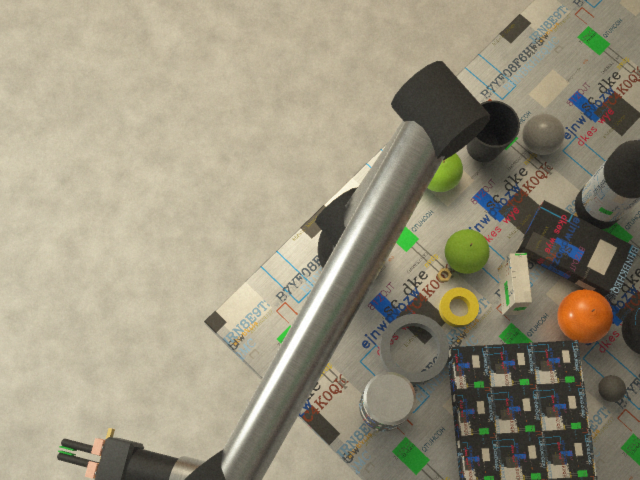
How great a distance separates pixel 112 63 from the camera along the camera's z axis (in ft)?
8.23

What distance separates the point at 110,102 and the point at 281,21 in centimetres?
51.4

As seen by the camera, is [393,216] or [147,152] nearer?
[393,216]

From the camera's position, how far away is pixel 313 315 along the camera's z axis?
45.01 inches

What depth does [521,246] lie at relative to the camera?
4.734ft

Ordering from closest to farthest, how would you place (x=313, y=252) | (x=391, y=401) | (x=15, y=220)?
(x=391, y=401)
(x=313, y=252)
(x=15, y=220)

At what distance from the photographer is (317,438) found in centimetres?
223.5

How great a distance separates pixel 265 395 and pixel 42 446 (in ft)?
4.09

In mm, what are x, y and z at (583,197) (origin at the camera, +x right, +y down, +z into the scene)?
(412, -66, 1456)

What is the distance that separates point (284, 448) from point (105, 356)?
1.616ft

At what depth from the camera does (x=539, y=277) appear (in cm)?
146.8

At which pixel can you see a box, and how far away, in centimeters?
[577, 250], 144.1 centimeters

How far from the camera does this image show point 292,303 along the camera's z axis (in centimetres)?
144.9

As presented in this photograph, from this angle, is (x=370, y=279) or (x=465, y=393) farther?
(x=465, y=393)

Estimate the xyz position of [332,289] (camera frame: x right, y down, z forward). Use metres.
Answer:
(0.015, 0.060, 1.135)

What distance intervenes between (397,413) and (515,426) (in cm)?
18.6

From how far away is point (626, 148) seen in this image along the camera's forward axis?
1306 millimetres

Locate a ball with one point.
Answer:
[543, 134]

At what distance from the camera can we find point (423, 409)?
1.41m
